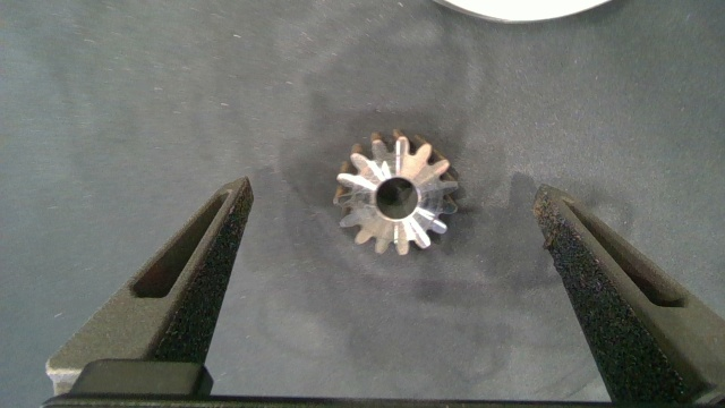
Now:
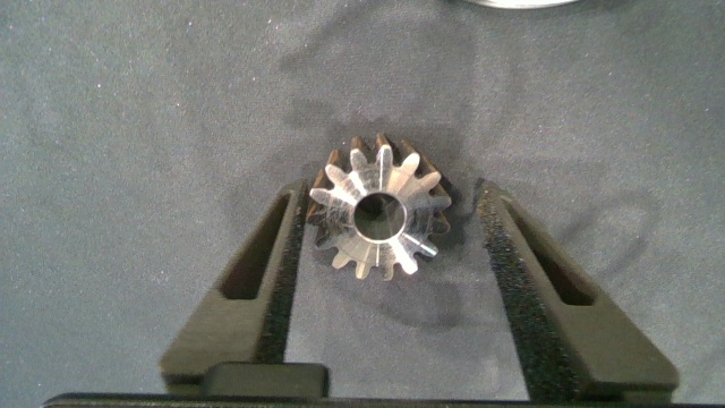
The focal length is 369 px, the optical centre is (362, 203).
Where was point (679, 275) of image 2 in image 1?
[664, 258]
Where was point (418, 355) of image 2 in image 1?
[429, 330]
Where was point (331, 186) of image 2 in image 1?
[356, 172]
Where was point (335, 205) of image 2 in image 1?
[360, 188]
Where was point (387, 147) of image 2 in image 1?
[403, 139]
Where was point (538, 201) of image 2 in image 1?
[535, 189]
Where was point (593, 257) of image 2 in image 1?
hidden
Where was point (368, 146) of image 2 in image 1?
[386, 140]
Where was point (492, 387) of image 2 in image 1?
[496, 361]
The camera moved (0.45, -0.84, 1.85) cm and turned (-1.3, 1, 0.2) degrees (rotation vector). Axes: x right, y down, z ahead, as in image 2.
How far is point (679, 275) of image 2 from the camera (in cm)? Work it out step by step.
Match in image 1: (664, 258)
Lens distortion: small
Corrected for the turn = (664, 258) rotated by (1.3, -1, -0.2) degrees = (653, 248)
Shift in y = 248 - 275 = -27 px
Pixels from centre = 248 - 203 = 45 px
Depth = (focal length * move down - pixels from centre * move ahead) / shift = (369 * (-0.84) - 45 * 1.85) / (-27) = (-309.96 - 83.25) / (-27) = -393.21 / (-27) = 14.6 cm
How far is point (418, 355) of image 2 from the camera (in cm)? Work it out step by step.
Match in image 1: (429, 330)
Lens distortion: small
Corrected for the turn = (429, 330) rotated by (1.3, -1, -0.2) degrees = (422, 320)
Shift in y = 320 - 355 = -35 px
Pixels from centre = 320 - 203 = 117 px
Depth = (focal length * move down - pixels from centre * move ahead) / shift = (369 * (-0.84) - 117 * 1.85) / (-35) = (-309.96 - 216.45) / (-35) = -526.41 / (-35) = 15.0 cm
